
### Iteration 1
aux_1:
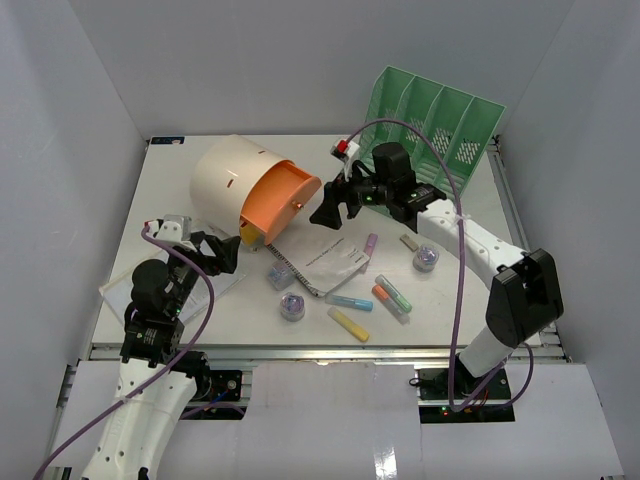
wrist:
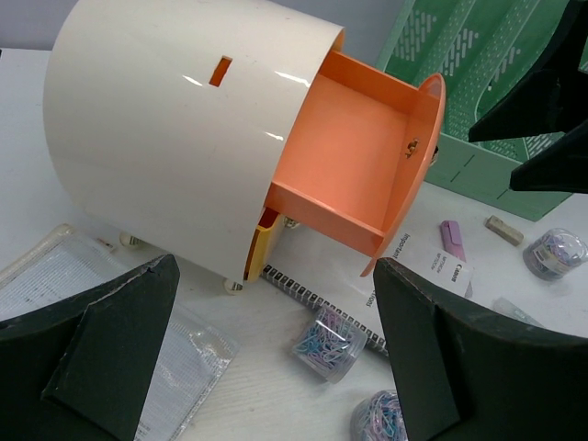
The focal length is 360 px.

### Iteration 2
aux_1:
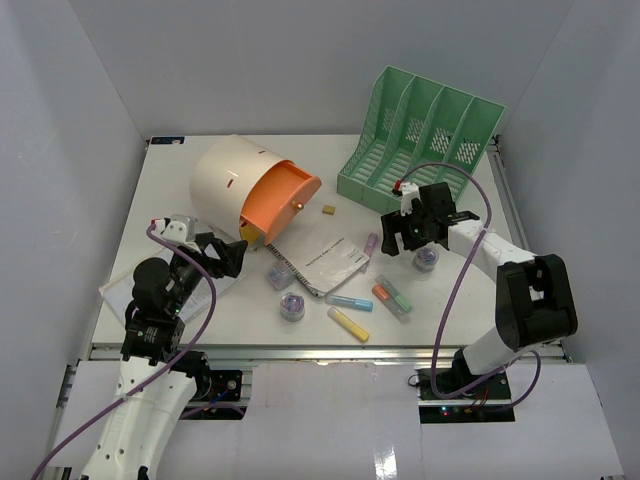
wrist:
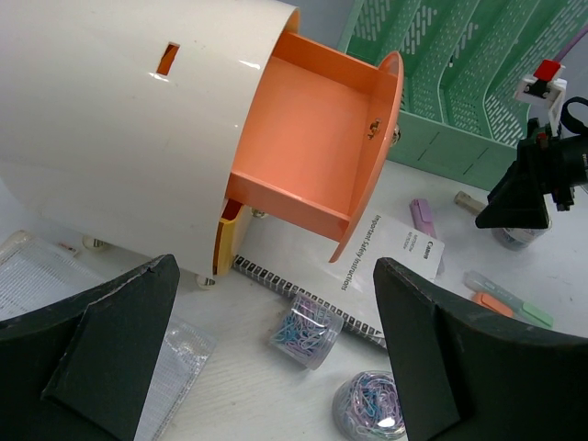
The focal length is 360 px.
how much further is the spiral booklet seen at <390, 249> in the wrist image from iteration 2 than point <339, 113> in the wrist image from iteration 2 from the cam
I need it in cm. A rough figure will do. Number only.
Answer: 15
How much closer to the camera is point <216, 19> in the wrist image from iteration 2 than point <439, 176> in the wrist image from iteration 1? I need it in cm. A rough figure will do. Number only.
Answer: 34
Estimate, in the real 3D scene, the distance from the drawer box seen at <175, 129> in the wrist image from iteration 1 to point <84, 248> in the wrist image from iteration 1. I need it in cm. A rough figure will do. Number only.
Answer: 23
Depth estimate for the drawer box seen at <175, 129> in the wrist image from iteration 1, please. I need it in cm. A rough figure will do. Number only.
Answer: 23
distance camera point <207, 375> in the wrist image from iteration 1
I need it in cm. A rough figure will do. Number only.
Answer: 34
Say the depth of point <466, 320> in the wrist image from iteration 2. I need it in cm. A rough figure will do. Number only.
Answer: 8
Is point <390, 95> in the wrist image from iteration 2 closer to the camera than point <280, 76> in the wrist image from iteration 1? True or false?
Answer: false
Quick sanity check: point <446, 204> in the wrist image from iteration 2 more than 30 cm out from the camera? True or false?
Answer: true
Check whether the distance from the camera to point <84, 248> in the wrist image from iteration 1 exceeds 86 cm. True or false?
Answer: false
